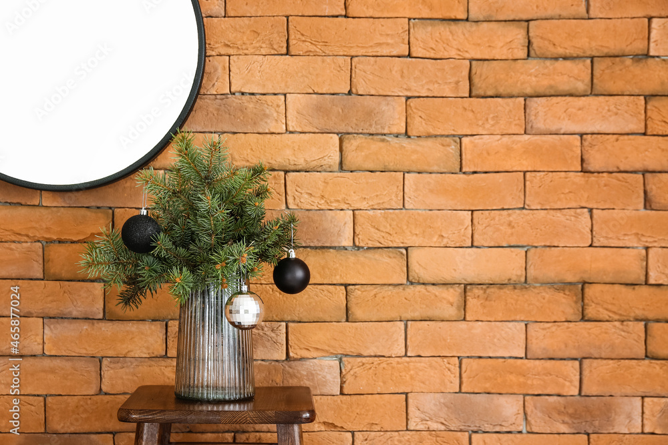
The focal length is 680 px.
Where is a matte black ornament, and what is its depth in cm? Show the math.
Pixel: (291, 274)
Endpoints: (290, 249), (292, 293)
Span in the image = √((292 - 290)² + (293 - 249)²) = 44 px
Real span ≈ 7.3 cm
Distance = focal length × real span / span in the image = 680 × 7.3 / 44 = 112.8 cm
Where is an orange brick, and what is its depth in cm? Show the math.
Pixel: (353, 266)
Endpoints: (267, 270), (405, 266)
Span in the image = √((405 - 267)² + (270 - 266)²) = 138 px
Real span ≈ 27.3 cm
Distance = focal length × real span / span in the image = 680 × 27.3 / 138 = 134.5 cm
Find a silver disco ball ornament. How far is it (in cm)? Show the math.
Pixel: (244, 309)
Endpoints: (244, 329), (245, 285)
Span in the image = √((245 - 244)² + (329 - 285)²) = 44 px
Real span ≈ 7.0 cm
Distance = focal length × real span / span in the image = 680 × 7.0 / 44 = 108.2 cm
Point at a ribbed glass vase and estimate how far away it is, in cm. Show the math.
Pixel: (212, 350)
Endpoints: (202, 290), (220, 399)
Span in the image = √((220 - 202)² + (399 - 290)²) = 110 px
Real span ≈ 18.5 cm
Distance = focal length × real span / span in the image = 680 × 18.5 / 110 = 114.4 cm
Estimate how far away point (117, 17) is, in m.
1.31
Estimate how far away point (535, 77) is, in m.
1.35
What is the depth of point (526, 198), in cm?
135.3
